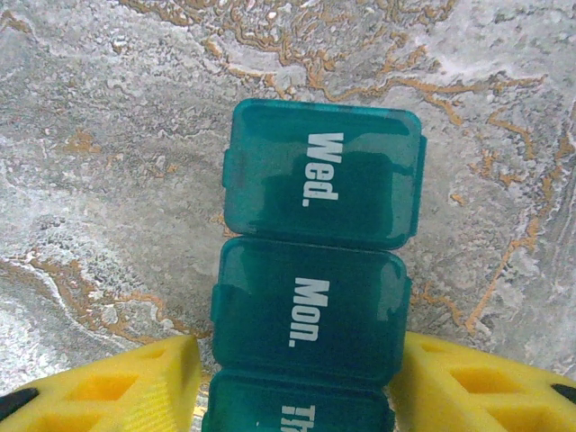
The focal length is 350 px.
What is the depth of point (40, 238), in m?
0.10
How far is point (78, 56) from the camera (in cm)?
9.8
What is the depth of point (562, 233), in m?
0.09
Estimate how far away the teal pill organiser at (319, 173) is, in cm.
7.1
